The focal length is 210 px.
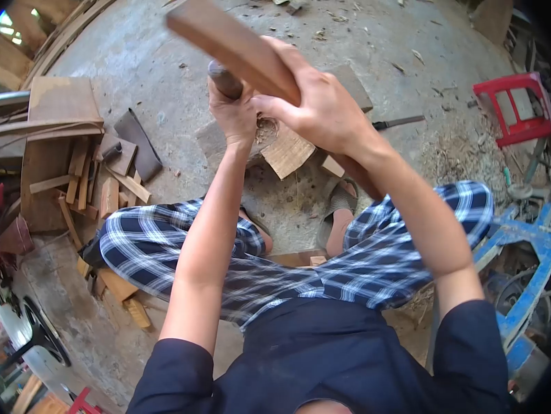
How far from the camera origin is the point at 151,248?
29.2cm

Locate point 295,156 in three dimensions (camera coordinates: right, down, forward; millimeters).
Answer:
(48, -119, 490)

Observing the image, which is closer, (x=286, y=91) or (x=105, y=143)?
(x=286, y=91)

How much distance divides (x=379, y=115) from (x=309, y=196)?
14.75 inches

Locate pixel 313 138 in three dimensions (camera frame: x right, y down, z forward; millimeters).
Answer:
(37, -65, 192)

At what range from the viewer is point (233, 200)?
0.30 m

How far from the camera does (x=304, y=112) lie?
7.32 inches

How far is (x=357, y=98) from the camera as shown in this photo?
0.47 m

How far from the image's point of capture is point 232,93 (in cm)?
26.6

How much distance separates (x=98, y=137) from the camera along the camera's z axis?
596 mm

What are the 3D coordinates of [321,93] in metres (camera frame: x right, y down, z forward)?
(0.044, -0.105, 0.173)

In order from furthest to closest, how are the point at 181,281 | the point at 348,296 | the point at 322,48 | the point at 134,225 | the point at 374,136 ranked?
the point at 322,48 > the point at 348,296 > the point at 134,225 > the point at 181,281 > the point at 374,136

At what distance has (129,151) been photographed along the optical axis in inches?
23.60

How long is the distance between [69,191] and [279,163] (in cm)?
86.0

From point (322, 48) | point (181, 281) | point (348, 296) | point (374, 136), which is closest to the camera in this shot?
point (374, 136)

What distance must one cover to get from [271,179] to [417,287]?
50.4 cm

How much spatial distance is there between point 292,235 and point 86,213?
85.2cm

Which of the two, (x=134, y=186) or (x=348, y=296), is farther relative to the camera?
(x=134, y=186)

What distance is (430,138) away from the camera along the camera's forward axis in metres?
0.62

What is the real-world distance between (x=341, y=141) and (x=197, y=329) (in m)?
0.25

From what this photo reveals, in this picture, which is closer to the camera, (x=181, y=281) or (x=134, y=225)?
(x=181, y=281)

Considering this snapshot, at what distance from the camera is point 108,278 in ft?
2.04

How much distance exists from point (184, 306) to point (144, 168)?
0.59 m
